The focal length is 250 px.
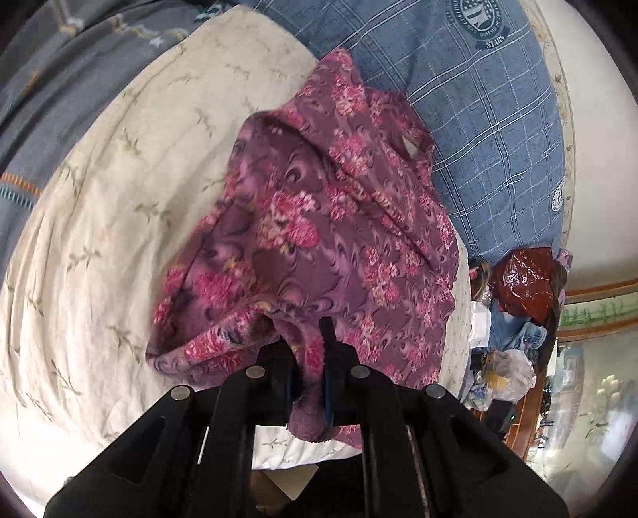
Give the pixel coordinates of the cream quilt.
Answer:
[100, 239]

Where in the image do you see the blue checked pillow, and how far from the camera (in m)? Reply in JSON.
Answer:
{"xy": [491, 132], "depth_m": 0.315}

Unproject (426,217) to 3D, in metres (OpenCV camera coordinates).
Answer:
(0.184, -0.072, 0.361)

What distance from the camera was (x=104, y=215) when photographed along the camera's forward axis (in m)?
0.108

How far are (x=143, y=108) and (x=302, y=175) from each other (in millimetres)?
147

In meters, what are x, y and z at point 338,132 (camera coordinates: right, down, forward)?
(0.026, -0.128, 0.215)

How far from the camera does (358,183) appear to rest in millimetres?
234

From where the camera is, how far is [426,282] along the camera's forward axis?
1.174 feet

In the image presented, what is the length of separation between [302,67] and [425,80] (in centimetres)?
19.0

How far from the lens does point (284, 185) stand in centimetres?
19.1

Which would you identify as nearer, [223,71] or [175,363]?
[175,363]

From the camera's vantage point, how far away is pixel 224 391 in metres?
0.065

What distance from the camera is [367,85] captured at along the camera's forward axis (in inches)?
11.25

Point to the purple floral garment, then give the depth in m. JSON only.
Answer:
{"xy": [339, 239], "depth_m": 0.227}

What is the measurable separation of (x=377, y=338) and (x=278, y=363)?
0.208 metres

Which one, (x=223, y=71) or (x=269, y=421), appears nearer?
(x=269, y=421)

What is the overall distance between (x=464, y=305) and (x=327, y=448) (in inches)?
20.34

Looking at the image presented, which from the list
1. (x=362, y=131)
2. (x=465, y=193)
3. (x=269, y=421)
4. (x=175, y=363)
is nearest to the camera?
(x=269, y=421)

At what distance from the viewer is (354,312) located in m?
0.235

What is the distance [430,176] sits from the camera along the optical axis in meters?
0.412
